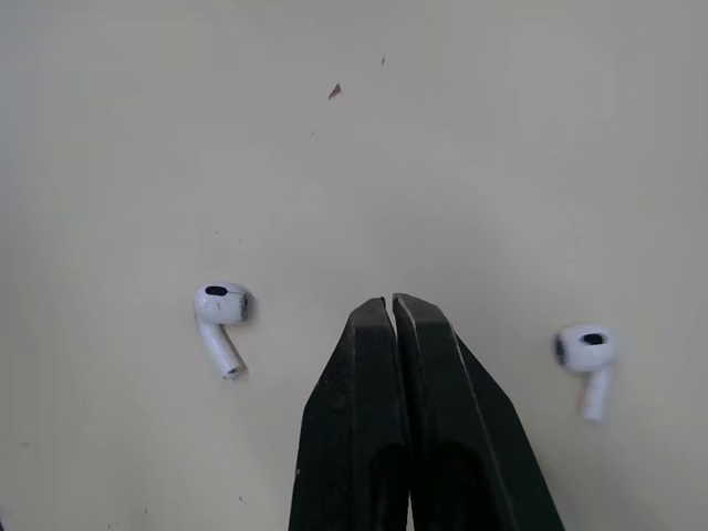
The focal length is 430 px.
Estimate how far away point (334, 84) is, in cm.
18.0
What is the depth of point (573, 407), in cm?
12.8
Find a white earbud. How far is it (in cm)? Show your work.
Pixel: (219, 301)
Endpoints: (220, 282), (220, 372)
Size in the image = 372 - 282 = 90 px
True size ≈ 3.2 cm
Distance from the camera = focal length * true size / size in the image = 430 * 3.2 / 90 = 15.3 cm
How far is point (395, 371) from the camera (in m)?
0.069
